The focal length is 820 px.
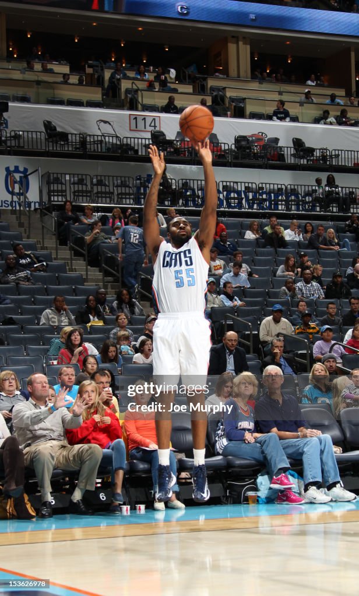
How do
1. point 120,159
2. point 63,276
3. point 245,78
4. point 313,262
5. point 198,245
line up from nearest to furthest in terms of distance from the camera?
point 198,245 < point 63,276 < point 313,262 < point 120,159 < point 245,78

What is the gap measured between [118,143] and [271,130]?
5.02 metres

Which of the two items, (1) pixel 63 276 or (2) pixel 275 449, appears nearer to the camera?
(2) pixel 275 449

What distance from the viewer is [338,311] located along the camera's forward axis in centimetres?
1459

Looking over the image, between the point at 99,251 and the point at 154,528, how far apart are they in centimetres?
1037

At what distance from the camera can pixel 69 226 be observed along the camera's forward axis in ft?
54.3

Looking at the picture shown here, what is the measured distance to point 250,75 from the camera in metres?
30.3

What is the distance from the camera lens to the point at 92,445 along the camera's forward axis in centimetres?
746

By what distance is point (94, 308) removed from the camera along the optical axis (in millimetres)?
12852

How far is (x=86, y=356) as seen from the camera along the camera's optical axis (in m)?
9.10

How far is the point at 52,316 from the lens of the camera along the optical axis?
40.5 feet

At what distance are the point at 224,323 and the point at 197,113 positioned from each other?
692cm

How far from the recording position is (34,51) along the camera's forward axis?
27531 mm

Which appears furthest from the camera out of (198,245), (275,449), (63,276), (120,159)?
(120,159)

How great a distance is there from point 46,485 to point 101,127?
1662cm

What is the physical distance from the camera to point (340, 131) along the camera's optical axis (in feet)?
83.5

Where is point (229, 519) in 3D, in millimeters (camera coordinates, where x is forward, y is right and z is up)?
(6645, 403, -1792)

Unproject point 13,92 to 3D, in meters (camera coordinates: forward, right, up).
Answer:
(22.33, -4.52, 5.58)

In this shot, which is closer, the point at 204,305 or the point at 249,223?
the point at 204,305

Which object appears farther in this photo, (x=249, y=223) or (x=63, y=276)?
(x=249, y=223)

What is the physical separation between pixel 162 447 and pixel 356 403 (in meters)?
3.62

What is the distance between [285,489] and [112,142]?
15.6 metres

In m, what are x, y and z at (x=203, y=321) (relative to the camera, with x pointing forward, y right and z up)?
(6.10, 0.18, -0.18)
